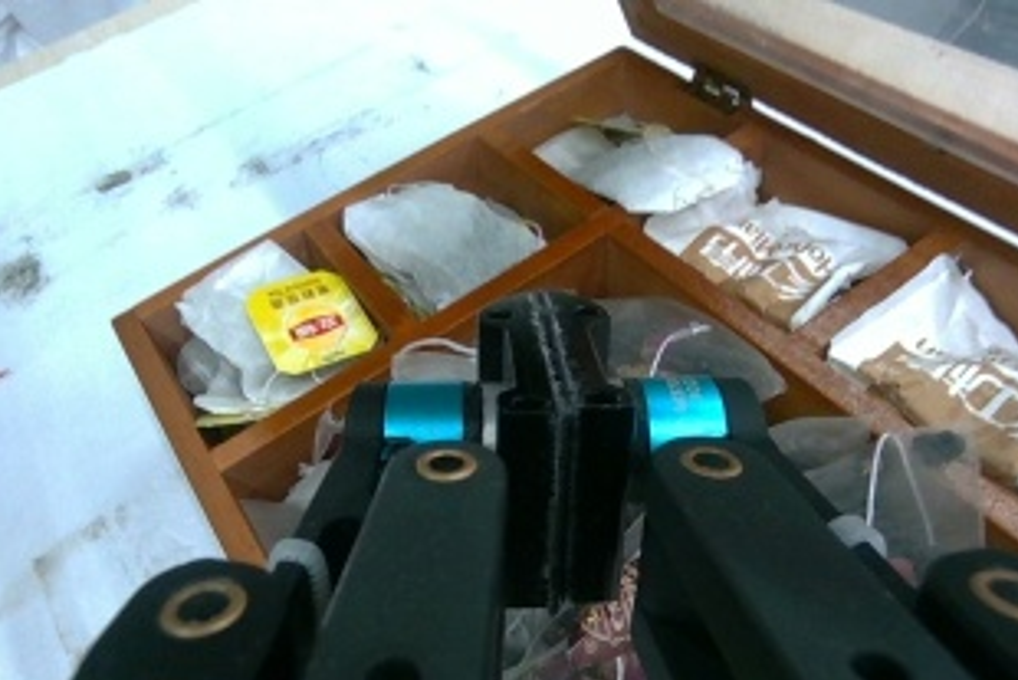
Q: how wide would u say the yellow tag is
A: I'd estimate 2.7 cm.
Q: Find the true width of the tea bag located at (x=441, y=238).
A: I'd put it at 3.8 cm.
Q: Depth estimate for the yellow tag, please.
A: The camera is 19.1 cm from the yellow tag.
